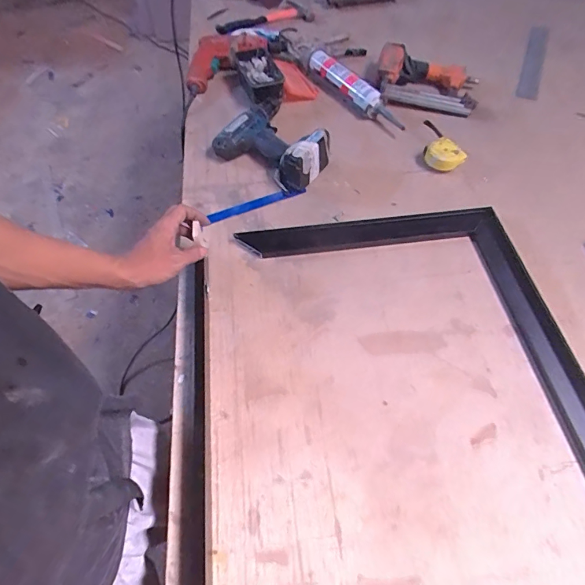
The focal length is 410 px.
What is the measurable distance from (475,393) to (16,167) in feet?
6.681

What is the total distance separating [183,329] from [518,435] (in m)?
0.479

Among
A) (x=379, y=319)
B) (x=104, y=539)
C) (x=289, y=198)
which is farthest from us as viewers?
(x=289, y=198)

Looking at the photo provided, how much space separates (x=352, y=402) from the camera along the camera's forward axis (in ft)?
1.836

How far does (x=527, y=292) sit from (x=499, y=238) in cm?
10.7

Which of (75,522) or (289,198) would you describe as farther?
(289,198)

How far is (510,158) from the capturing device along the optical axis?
0.813 metres

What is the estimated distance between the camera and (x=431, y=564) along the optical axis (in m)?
0.456

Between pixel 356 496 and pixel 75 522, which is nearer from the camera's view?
pixel 75 522

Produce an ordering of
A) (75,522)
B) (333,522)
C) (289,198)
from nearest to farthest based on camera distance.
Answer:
1. (75,522)
2. (333,522)
3. (289,198)

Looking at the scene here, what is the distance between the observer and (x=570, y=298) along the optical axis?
2.165 feet

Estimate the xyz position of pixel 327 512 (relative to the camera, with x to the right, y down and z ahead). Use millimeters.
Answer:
(41, 260, 486)

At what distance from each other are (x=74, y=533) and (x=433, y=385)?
17.53 inches

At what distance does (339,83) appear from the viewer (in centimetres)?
89.7

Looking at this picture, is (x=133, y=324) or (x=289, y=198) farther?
(x=133, y=324)

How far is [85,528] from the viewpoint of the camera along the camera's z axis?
348 millimetres

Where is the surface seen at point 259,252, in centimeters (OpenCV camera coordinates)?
(-5.6, -6.7, 68.8)

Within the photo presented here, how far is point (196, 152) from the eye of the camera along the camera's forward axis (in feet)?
2.754

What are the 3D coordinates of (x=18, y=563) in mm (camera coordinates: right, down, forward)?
(-190, 188, 285)

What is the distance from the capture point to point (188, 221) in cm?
62.8

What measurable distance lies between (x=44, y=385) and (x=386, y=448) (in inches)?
15.60

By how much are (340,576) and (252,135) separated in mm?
746

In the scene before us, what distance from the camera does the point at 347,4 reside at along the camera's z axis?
41.46 inches
